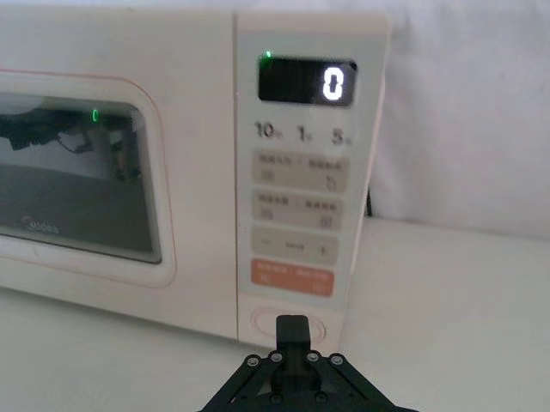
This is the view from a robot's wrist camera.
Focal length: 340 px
When the surface at (235, 104) and the orange-red key at (291, 277) are compared by distance to the camera, the closer is the surface at (235, 104).
A string stretched from the control panel at (296, 184) to the orange-red key at (291, 277) would measure 7.1cm.
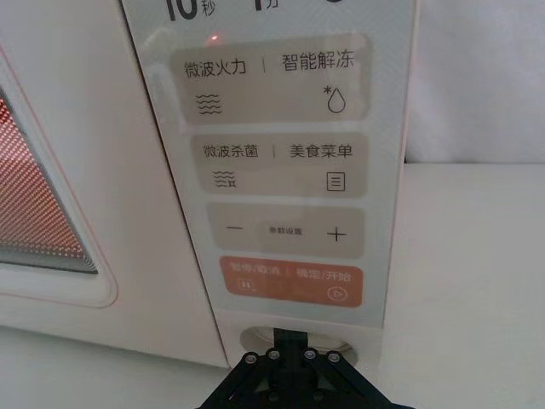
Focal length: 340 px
When the control panel at (281, 170) and the button at (294, 348) are compared by distance to the camera, the closer is the control panel.
A string stretched from the surface at (177, 213) to the orange-red key at (289, 282) would measure 5.3cm.
